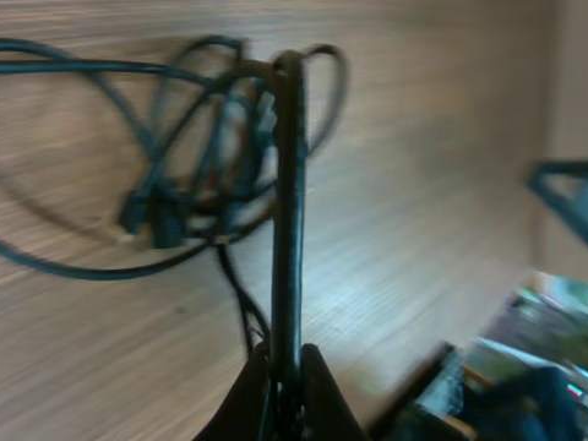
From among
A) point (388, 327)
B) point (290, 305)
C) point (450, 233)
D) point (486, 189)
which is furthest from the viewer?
point (486, 189)

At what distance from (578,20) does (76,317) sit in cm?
83.1

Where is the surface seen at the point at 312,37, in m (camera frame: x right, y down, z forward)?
(0.015, -0.147, 0.318)

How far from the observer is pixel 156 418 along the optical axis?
0.284 m

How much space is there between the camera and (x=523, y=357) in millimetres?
2185

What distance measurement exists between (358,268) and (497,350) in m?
2.278

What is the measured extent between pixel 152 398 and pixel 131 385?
0.022m

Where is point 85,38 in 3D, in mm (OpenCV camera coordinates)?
(-113, -99, 212)

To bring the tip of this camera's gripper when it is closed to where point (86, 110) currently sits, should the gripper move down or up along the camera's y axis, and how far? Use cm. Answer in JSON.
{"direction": "up", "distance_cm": 9.5}

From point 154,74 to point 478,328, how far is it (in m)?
0.647

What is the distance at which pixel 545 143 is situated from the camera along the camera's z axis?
0.722 meters

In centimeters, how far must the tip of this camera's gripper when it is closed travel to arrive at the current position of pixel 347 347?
35.3

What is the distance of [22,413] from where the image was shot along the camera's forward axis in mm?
225

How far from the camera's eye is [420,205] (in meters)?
0.474

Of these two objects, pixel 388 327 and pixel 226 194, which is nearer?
pixel 226 194

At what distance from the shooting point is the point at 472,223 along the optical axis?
0.577 m

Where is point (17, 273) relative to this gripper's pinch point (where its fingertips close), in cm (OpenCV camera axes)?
(-14.7, -0.5, 11.5)

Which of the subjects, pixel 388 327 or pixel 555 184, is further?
pixel 388 327

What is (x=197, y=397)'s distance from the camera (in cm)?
30.6

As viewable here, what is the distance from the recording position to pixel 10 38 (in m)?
0.191

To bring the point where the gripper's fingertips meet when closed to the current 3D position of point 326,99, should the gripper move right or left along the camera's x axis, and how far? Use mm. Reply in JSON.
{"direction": "right", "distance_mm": 30}

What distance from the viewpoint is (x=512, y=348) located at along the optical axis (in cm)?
227.8

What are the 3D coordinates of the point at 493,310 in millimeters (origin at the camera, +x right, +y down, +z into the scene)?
(351, 159, 701)

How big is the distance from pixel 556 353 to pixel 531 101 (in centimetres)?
209.2

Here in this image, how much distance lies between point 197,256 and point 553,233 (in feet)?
2.580

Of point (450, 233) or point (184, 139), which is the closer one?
point (184, 139)

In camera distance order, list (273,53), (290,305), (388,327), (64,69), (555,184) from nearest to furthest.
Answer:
(290,305), (64,69), (555,184), (273,53), (388,327)
